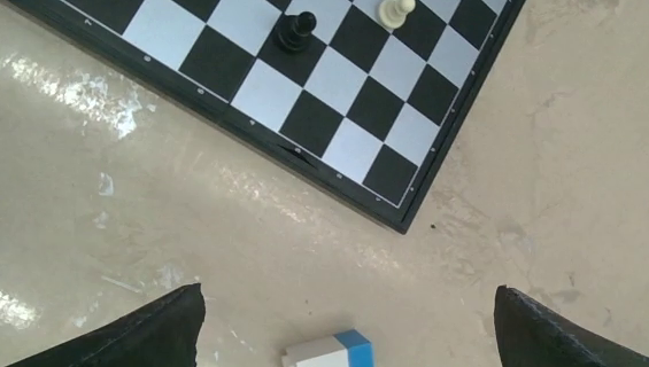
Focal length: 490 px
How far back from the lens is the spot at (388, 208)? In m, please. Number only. 0.373
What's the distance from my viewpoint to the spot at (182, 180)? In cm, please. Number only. 34.6
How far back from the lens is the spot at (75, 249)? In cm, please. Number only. 32.8
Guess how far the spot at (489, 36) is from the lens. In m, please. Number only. 0.396
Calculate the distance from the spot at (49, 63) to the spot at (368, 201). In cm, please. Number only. 22.1
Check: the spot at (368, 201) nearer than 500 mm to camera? yes
